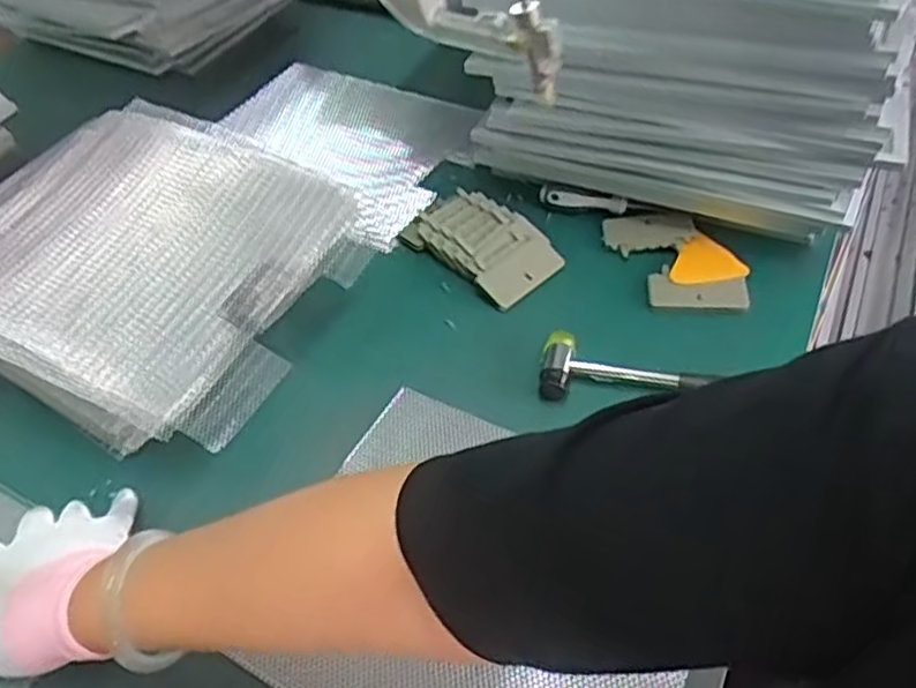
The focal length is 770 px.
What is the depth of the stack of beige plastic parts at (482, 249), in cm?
76.0
